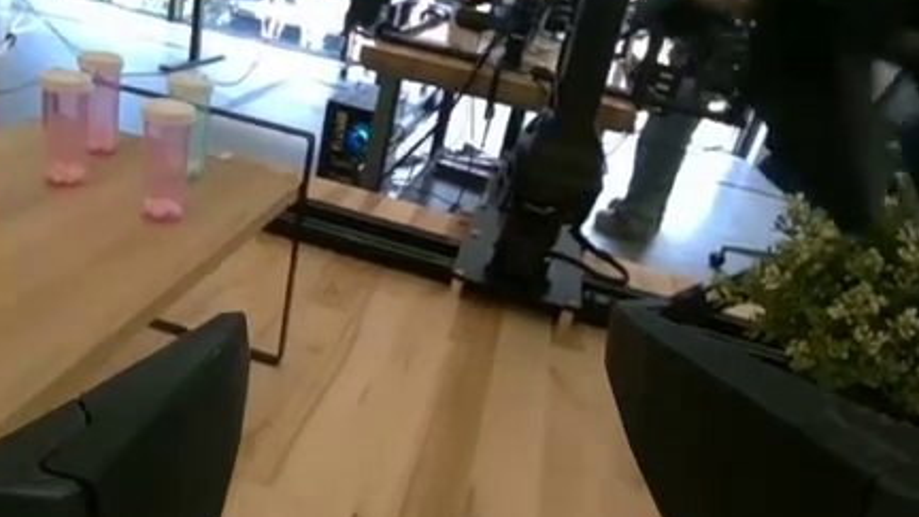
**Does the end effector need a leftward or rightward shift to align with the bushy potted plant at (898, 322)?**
That's right.

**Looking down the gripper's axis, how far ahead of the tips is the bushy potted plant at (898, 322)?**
It's 280 millimetres.

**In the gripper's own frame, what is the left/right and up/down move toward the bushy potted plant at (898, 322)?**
Go 320 millimetres right and 147 millimetres down.

